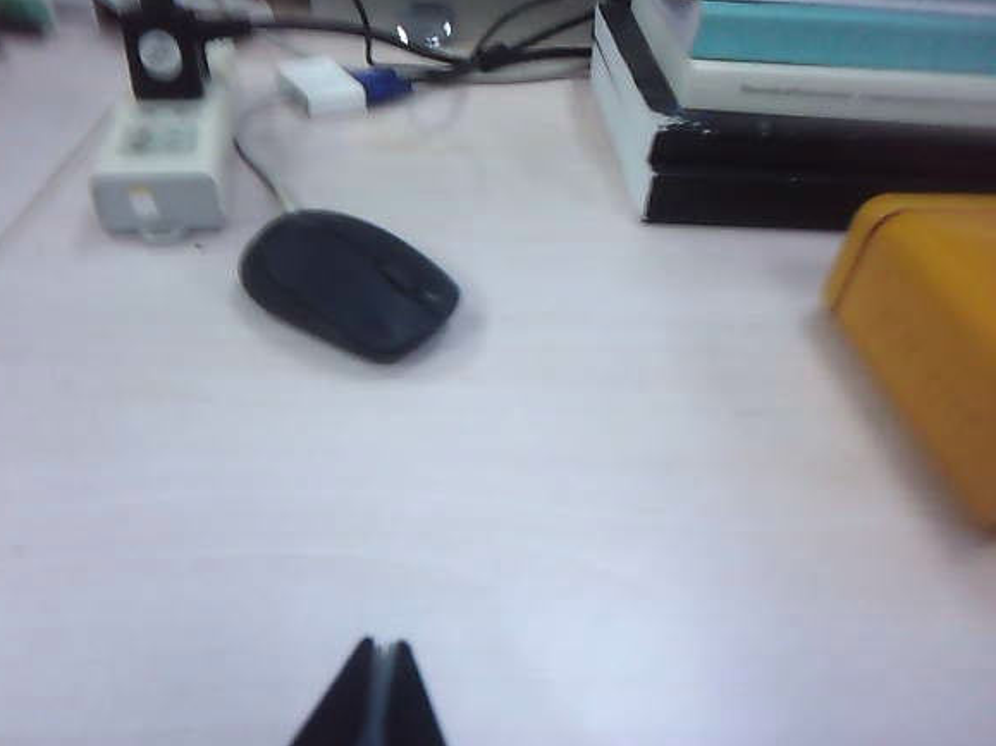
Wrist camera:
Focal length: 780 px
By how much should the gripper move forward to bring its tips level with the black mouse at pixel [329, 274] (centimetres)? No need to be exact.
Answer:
23 centimetres.
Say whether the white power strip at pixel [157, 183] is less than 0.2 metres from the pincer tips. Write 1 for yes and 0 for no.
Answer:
0
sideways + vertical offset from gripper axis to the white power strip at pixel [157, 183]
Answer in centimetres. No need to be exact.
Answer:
Left: 13 centimetres / down: 3 centimetres.
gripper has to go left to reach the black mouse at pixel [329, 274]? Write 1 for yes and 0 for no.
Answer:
1
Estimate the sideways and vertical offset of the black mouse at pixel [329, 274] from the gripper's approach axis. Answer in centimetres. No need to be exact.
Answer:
Left: 5 centimetres / down: 5 centimetres.
